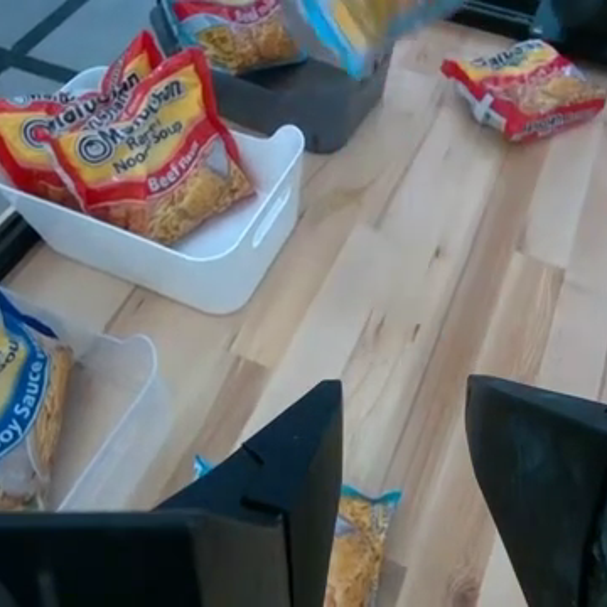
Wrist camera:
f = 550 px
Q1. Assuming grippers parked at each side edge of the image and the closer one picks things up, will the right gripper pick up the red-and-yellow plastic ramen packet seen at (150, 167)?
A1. No.

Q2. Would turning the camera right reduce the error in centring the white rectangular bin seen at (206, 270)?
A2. No.

